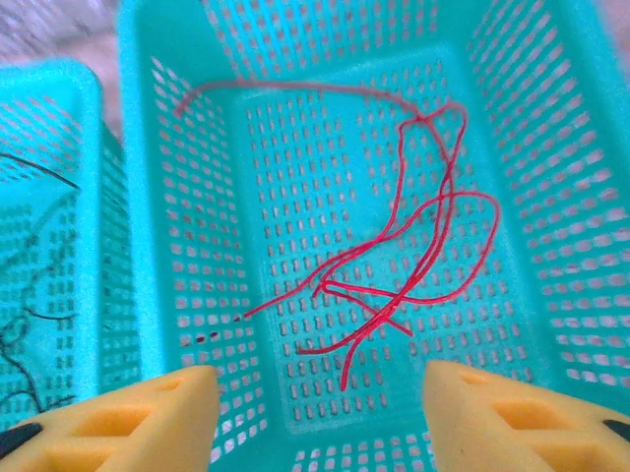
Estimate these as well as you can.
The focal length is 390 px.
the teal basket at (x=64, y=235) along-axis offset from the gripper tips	231 mm
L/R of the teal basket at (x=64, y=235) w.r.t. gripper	left
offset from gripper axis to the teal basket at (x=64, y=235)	left 219 mm and down 68 mm
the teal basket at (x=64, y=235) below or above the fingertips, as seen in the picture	above
